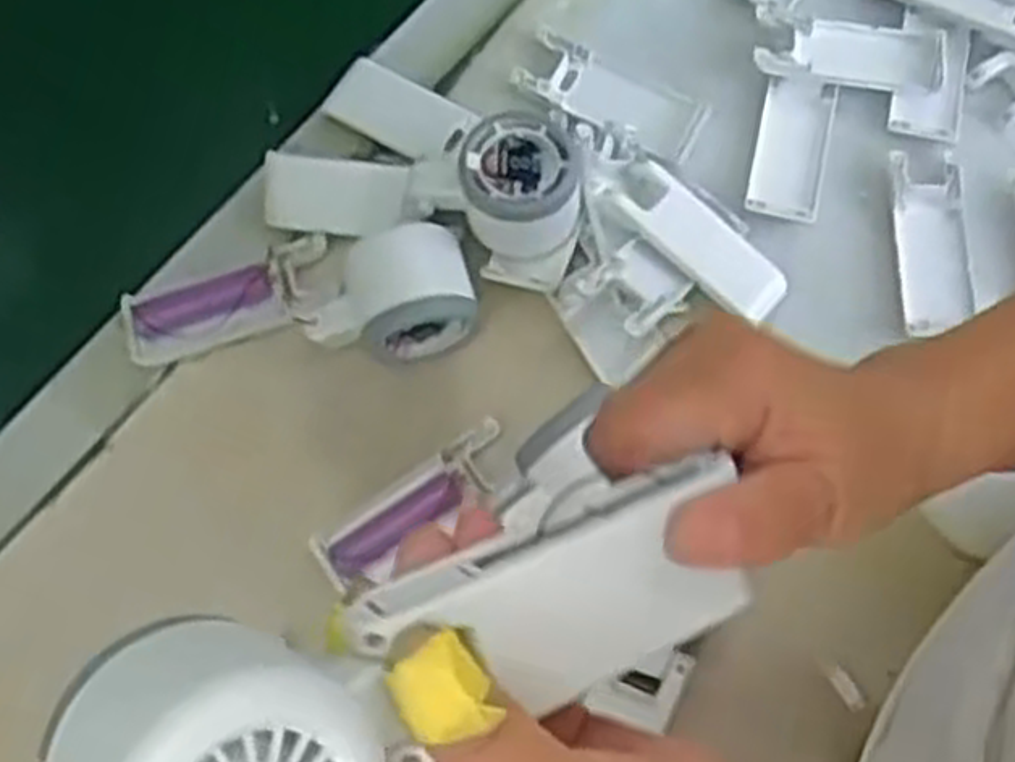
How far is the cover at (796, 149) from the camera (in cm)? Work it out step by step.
Opposite edges: (803, 74), (774, 219)
Real span ≈ 8.0 cm
Apparent span = √((803 − 774)² + (219 − 74)²) = 148 px
Focal length ≈ 1230 px
Distance from the camera = focal length × real span / apparent span = 1230 × 8.0 / 148 = 66.5 cm
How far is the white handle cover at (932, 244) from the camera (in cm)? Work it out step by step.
Opposite edges: (915, 153), (935, 334)
Real span ≈ 9.6 cm
Apparent span = √((935 − 915)² + (334 − 153)²) = 182 px
Distance from the camera = focal length × real span / apparent span = 1230 × 9.6 / 182 = 64.9 cm
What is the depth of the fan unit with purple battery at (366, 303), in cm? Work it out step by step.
Opposite edges: (130, 333), (474, 281)
Real span ≈ 17.4 cm
Apparent span = √((474 − 130)² + (333 − 281)²) = 348 px
Distance from the camera = focal length × real span / apparent span = 1230 × 17.4 / 348 = 61.5 cm
